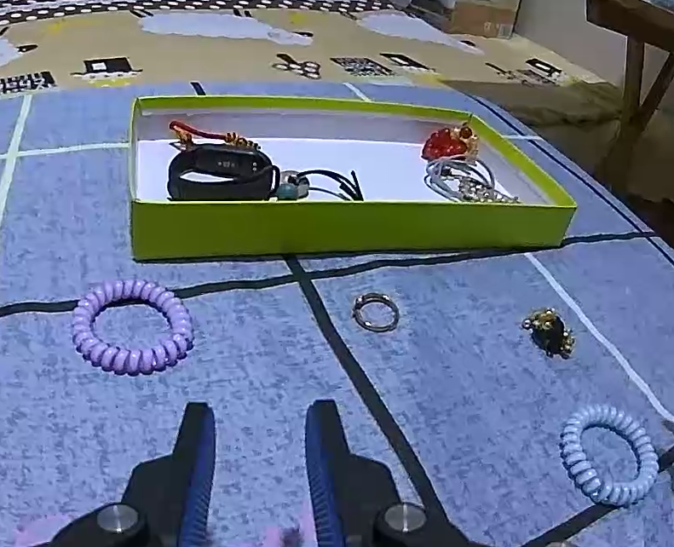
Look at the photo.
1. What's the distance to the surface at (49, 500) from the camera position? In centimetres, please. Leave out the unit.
14.2
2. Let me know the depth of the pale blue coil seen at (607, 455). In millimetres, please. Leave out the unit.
207
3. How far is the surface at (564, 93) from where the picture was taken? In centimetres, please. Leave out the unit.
95.6
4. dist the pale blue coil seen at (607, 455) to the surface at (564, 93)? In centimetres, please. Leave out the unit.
93.6
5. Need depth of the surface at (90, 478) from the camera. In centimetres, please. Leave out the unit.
15.3
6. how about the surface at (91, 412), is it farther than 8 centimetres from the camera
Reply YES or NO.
YES.
